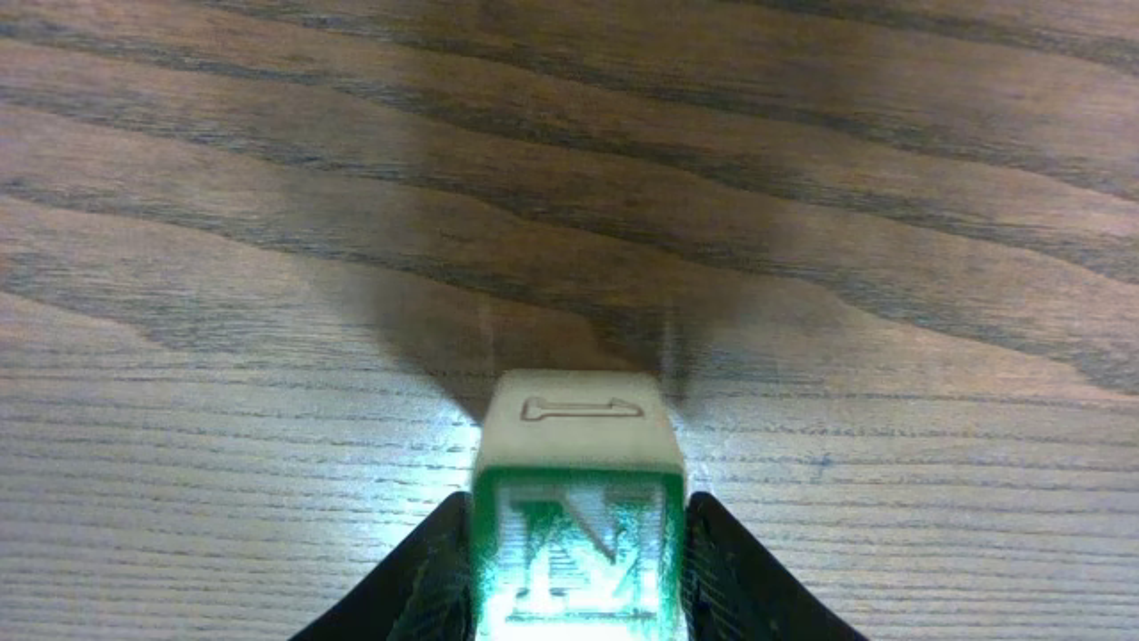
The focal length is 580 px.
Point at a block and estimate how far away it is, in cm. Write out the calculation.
Pixel: (579, 463)
Endpoints: (474, 505), (682, 505)
Size in the image = 682 - 474 = 208 px
Real size ≈ 2.9 cm
Depth = focal length × real size / size in the image = 580 × 2.9 / 208 = 8.1 cm
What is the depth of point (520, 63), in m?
0.088
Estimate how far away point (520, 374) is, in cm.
10.5
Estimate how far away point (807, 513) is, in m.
0.119
